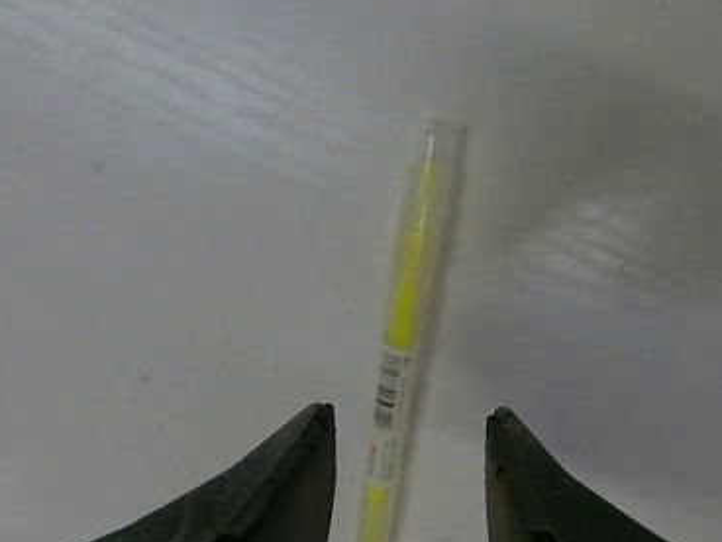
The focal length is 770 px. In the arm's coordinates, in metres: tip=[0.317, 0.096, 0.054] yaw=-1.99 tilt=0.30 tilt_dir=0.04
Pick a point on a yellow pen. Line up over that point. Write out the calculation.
Yellow pen: pixel (422, 230)
Spot straight below the gripper: (435, 316)
Offset right in the picture ≈ -0.003 m
Offset up in the picture ≈ 0.023 m
Picture right, in the arm's axes = (cos(yaw), sin(yaw)) = (cos(-1.99), sin(-1.99)) = (-0.407, -0.913)
Picture up, in the arm's axes = (-sin(yaw), cos(yaw)) = (0.913, -0.407)
Move = offset right × picture right + offset up × picture up = -0.003 × (-0.407, -0.913) + 0.023 × (0.913, -0.407) = (0.022, -0.007) m
Goal = tip + move = (0.317, 0.096) + (0.022, -0.007) = (0.339, 0.089) m
Length of the move = √(0.022² + (-0.007)²) = 0.023 m
Lined up to begin with (within 0.02 m)? 0.023 ≥ 0.02, so no
